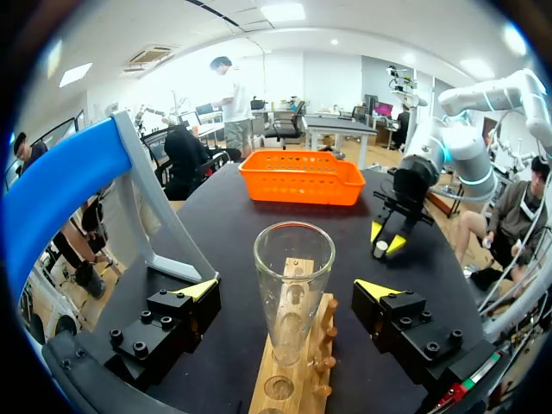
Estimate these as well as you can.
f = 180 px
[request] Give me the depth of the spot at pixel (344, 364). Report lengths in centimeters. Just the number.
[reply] 16.2
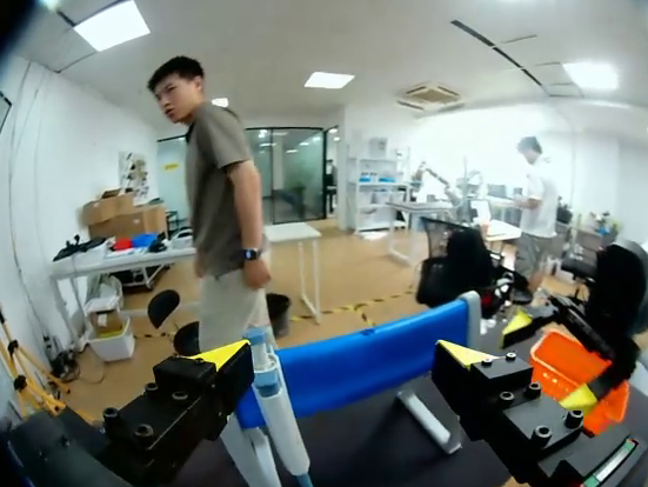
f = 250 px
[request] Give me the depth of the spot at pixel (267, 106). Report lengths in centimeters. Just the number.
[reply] 432.0
